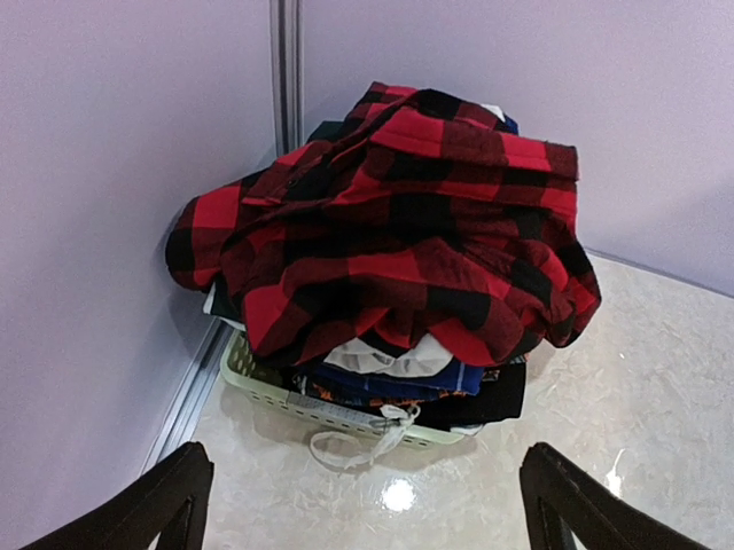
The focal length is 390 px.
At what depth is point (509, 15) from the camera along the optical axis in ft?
1.165

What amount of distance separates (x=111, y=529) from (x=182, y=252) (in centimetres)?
28.8

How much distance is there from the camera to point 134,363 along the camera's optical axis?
1.001ft

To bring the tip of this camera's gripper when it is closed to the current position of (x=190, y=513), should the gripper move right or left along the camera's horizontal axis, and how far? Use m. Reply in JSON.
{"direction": "left", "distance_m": 0.045}

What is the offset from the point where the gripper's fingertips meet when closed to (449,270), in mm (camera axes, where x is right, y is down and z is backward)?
(46, -52, -117)

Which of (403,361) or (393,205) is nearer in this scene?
(393,205)

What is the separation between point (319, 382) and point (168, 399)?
0.661 feet

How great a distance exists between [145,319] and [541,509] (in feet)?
1.113

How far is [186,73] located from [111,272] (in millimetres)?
178

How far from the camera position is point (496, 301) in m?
0.206

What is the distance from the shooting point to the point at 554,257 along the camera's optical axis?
252 mm

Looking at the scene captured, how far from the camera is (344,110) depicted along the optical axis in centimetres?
50.6

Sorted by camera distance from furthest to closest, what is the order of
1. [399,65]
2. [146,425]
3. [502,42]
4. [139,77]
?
[399,65], [502,42], [146,425], [139,77]

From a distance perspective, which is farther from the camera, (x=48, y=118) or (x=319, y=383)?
(x=319, y=383)

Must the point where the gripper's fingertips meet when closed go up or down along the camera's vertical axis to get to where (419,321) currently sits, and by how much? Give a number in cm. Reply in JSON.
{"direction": "up", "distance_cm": 2.2}

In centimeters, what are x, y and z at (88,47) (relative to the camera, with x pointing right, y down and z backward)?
(-17.0, -13.7, -17.3)

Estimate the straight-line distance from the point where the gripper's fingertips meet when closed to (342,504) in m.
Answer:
0.272

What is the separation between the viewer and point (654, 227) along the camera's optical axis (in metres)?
0.496

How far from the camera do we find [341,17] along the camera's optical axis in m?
0.404

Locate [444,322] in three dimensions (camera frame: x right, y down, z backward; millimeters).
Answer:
(48, 32, -230)

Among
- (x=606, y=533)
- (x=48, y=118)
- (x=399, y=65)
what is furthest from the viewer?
(x=399, y=65)

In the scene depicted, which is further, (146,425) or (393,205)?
(146,425)

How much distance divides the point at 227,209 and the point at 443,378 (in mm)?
222

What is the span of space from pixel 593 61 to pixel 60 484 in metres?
0.669

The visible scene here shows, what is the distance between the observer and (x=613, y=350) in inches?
17.06

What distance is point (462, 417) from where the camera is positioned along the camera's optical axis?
0.909ft

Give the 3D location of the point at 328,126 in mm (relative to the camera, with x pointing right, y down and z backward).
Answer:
(-40, -158, -413)
